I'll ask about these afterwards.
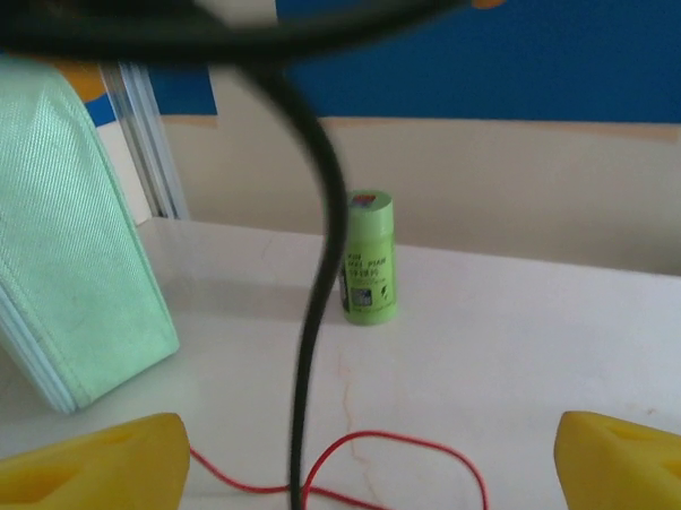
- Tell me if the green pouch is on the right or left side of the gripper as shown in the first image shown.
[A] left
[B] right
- A
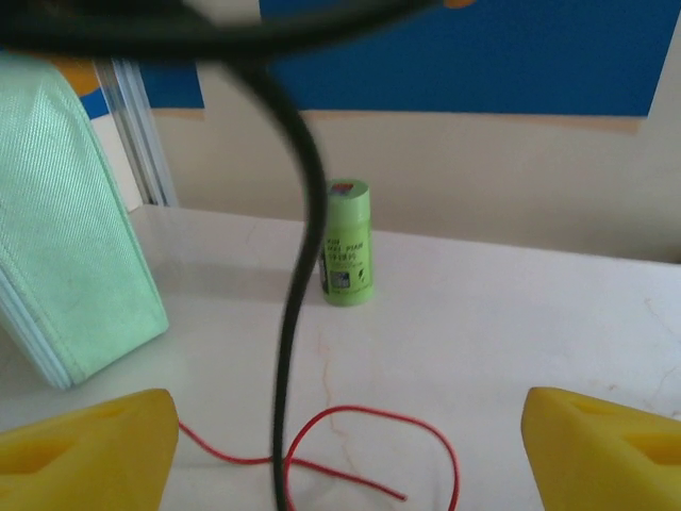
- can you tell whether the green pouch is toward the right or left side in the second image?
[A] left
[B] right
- A
